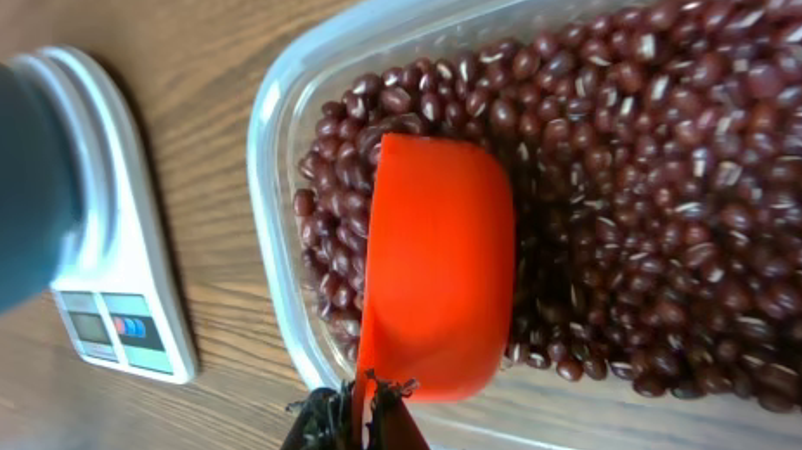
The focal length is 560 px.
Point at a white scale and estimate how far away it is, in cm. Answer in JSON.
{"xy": [115, 286], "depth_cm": 35.6}
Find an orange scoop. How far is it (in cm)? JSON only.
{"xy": [440, 244], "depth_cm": 11.3}
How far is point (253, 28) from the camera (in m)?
0.260
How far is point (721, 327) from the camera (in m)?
0.122
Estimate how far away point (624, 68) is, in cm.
12.4
